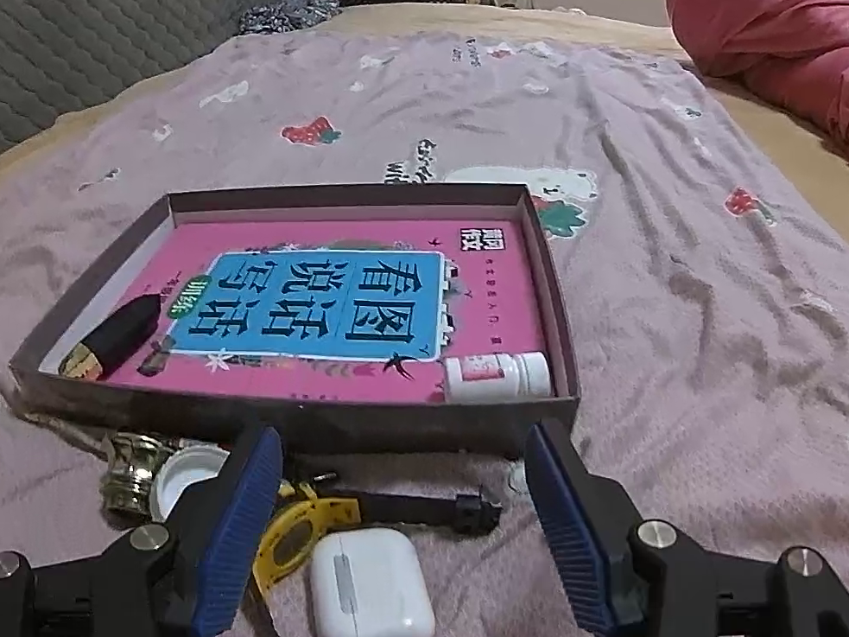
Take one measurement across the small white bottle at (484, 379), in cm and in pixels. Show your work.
Actual span ≈ 4.8 cm
Opposite edges: (443, 382), (549, 375)
Apparent span = √((549 - 443)² + (382 - 375)²) = 106 px
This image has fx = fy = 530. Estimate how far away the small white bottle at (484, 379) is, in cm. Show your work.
Distance = focal length × actual span / apparent span = 530 × 4.8 / 106 = 24.0 cm
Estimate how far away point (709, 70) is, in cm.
89.5
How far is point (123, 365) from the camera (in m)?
0.284
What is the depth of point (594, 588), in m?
0.070
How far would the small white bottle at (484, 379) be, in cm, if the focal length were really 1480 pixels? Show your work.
Distance = focal length × actual span / apparent span = 1480 × 4.8 / 106 = 67.0 cm
